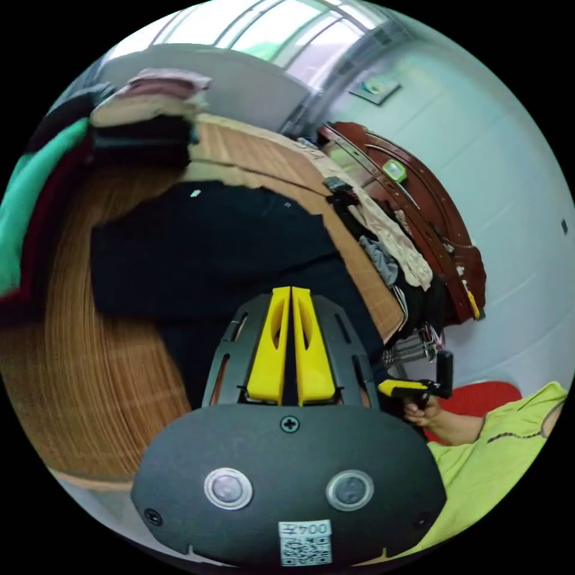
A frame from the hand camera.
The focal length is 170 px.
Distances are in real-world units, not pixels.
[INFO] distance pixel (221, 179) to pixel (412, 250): 127.5 cm
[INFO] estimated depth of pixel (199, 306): 28.7 cm
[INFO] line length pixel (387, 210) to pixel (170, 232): 134.6 cm
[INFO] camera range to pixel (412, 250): 103.2 cm
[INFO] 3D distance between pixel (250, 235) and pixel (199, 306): 24.2 cm
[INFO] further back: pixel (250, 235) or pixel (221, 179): Pixel (221, 179)
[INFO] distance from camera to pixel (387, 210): 106.2 cm
